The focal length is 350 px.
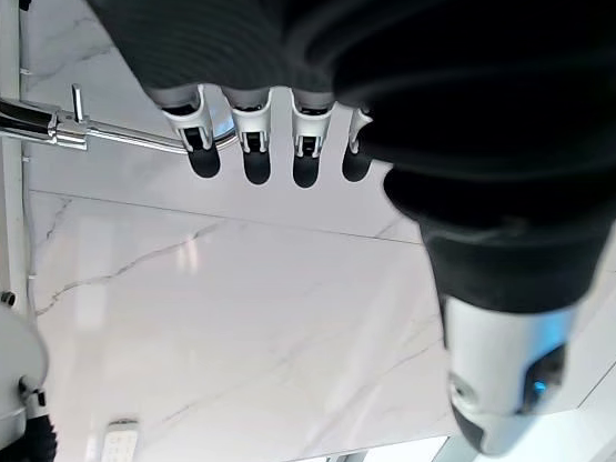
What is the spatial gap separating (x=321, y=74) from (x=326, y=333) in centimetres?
84.3

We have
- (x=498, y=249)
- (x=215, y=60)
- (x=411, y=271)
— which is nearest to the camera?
(x=498, y=249)

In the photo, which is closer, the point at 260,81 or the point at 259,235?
the point at 260,81

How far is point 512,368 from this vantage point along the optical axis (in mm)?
74

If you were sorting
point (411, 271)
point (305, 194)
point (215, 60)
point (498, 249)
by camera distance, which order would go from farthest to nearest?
point (411, 271) > point (305, 194) > point (215, 60) > point (498, 249)

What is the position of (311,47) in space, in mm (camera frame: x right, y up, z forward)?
(1, 34, 66)

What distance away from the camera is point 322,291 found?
2.585 ft

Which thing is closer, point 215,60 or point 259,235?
point 215,60

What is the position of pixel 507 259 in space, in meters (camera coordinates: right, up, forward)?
(0.035, -0.005, 0.060)

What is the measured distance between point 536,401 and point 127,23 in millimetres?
122

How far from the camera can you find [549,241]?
56 millimetres

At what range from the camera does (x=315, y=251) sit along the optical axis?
2.395 ft

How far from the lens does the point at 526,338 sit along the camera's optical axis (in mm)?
69

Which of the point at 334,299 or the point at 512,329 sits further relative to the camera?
the point at 334,299

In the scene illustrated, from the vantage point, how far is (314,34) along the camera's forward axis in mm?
62

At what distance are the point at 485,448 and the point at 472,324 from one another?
47 mm

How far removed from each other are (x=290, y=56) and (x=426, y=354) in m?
1.146

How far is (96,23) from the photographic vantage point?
0.474 metres

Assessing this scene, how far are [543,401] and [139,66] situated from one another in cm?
12.6

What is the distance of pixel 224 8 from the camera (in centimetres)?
6.5

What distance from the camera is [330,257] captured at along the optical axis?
2.465ft

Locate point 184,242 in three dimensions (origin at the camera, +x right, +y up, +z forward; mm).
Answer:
(-225, -22, 636)

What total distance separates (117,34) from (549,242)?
95mm
